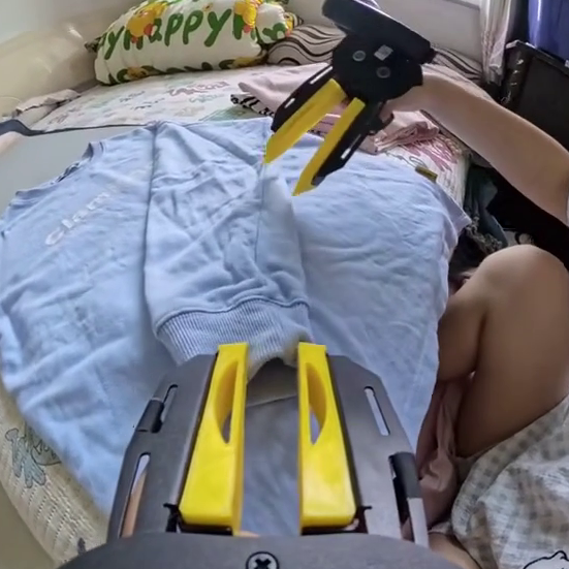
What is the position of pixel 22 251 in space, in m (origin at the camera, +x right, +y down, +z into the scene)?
(-0.376, -0.067, 0.319)

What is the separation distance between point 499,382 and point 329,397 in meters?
0.407

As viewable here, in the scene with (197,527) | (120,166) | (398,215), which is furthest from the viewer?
(120,166)

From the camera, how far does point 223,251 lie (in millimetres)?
292

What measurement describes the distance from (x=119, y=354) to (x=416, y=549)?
231 mm

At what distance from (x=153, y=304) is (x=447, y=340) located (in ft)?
1.442

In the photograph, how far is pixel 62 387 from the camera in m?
0.186

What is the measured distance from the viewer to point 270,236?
303 millimetres

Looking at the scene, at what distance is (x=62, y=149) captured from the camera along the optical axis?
2.038 feet

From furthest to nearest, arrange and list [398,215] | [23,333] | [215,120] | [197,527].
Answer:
1. [215,120]
2. [398,215]
3. [23,333]
4. [197,527]

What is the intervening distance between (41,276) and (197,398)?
1.086 ft

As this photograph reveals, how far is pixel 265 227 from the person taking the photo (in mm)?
316

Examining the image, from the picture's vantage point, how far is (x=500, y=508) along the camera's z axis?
21.7 cm

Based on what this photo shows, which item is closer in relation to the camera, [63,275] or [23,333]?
[23,333]

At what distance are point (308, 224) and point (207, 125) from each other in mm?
355

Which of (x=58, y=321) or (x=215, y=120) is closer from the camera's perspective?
(x=58, y=321)

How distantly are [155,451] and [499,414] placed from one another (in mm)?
474

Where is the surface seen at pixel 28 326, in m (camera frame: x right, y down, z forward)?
(-0.267, 0.031, 0.229)

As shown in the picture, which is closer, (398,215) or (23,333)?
(23,333)

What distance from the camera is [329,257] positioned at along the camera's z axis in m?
0.293

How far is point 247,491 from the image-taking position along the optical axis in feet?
0.482

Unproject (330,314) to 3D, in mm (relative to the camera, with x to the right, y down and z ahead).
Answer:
(40, 25, 246)

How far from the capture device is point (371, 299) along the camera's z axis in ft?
0.856
